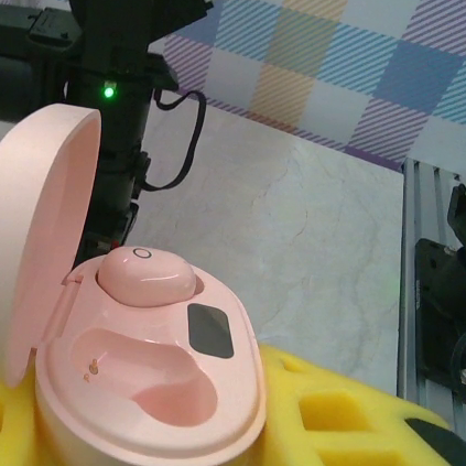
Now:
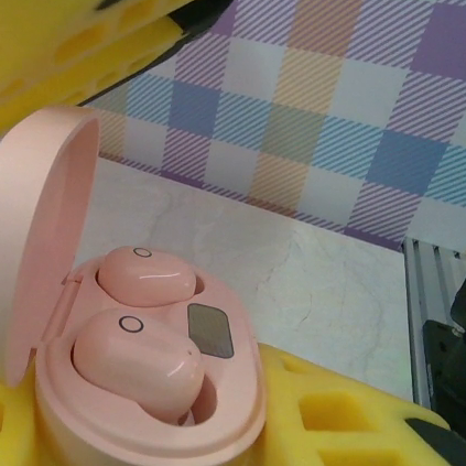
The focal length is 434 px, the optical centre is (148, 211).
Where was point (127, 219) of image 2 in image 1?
hidden
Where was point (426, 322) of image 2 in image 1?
[419, 240]
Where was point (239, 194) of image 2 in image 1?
[239, 109]
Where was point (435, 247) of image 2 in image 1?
[436, 168]
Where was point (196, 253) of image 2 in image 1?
[192, 166]
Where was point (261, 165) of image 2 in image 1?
[264, 78]
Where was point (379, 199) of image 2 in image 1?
[384, 118]
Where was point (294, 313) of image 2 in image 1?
[289, 228]
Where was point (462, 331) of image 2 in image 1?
[454, 249]
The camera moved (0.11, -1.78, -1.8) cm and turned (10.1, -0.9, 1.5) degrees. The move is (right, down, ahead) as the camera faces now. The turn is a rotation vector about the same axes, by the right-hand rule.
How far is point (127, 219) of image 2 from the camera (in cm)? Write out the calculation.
Same point in image 1: hidden, so can't triangulate
Depth by eye: about 65.6 cm
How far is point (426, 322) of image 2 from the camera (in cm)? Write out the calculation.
Same point in image 1: (419, 240)
Lens distortion: too large to triangulate
Depth by eye: about 51.7 cm
